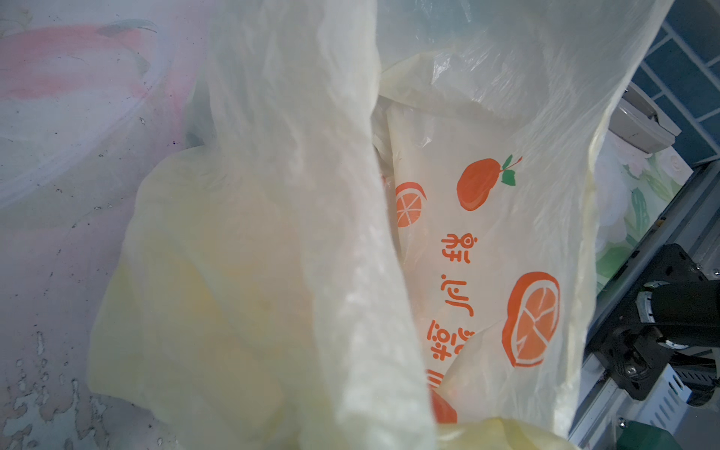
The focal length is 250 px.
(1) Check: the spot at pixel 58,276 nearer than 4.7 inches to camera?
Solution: no
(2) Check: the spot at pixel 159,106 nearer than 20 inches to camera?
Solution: yes
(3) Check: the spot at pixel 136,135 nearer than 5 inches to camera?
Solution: no
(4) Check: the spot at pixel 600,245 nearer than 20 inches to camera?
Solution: yes
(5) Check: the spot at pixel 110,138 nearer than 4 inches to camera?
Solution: no
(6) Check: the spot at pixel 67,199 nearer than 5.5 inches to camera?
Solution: no
